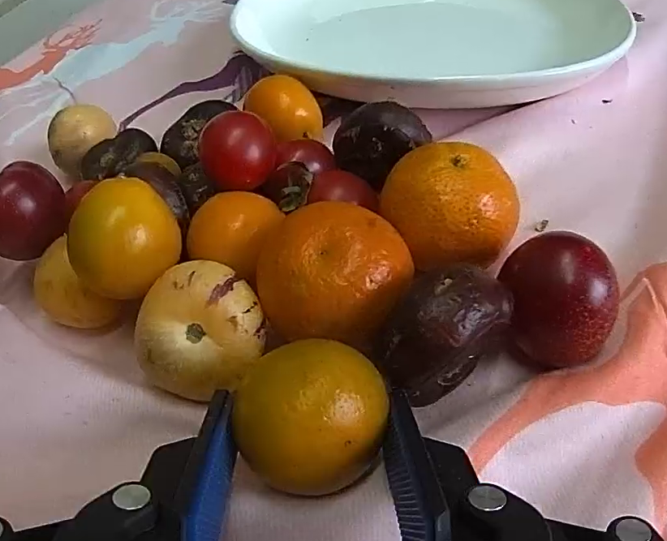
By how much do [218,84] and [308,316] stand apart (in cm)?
21.5

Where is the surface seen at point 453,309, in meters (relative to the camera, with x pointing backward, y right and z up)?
(-0.118, 0.029, -0.009)

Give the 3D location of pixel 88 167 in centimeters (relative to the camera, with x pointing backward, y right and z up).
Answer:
(-22.2, -12.0, 5.1)

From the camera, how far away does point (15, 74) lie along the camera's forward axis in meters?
0.379

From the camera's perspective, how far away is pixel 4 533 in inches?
2.36

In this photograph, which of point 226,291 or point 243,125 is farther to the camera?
point 243,125

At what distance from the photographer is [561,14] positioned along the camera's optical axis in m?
0.289

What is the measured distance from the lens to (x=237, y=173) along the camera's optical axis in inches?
6.61

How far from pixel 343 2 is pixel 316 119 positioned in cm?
18.1

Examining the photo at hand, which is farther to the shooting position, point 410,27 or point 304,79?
point 410,27

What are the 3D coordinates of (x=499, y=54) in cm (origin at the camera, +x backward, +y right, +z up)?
(-26.6, 9.9, 12.8)

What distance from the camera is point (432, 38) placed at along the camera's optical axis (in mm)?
289

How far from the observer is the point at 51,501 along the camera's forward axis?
117 mm

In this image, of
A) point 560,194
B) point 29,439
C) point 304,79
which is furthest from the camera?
point 304,79

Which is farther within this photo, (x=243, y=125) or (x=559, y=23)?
(x=559, y=23)

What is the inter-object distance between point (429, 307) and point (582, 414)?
56 millimetres

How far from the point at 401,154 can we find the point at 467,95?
5.7cm

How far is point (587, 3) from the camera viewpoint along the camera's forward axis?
0.905 ft

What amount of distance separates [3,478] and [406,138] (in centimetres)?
17.8

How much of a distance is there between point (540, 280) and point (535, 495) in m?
0.057

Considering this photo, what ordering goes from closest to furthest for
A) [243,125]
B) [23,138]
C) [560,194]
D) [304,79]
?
[243,125] → [560,194] → [304,79] → [23,138]

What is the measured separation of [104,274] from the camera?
14.0 centimetres

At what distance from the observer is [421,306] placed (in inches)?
4.75
